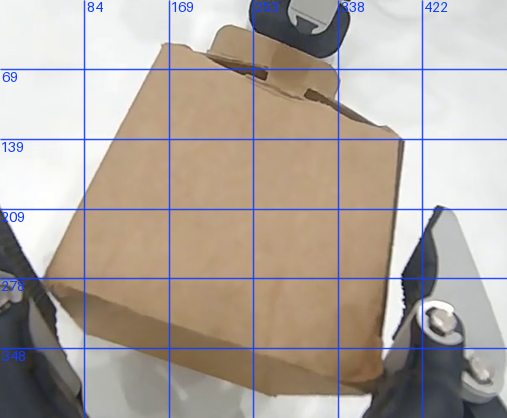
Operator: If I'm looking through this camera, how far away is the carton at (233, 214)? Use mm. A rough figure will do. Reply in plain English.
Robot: Its depth is about 104 mm.
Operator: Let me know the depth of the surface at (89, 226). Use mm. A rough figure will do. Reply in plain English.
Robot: Depth: 95 mm.
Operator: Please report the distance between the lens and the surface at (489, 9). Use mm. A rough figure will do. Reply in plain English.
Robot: It's about 333 mm away.
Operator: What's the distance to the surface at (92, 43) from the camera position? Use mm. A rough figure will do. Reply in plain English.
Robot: Looks like 210 mm.
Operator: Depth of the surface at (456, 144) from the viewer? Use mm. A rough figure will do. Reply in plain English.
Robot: Estimated at 256 mm.
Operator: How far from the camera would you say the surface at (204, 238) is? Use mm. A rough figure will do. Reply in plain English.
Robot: Roughly 99 mm.
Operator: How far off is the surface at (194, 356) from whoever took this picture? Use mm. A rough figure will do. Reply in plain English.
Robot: It's about 127 mm away.
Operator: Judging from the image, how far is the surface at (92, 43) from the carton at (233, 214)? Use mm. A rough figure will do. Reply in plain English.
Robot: Looks like 163 mm.
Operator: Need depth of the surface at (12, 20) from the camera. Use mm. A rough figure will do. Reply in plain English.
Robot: The camera is 202 mm from the surface at (12, 20).
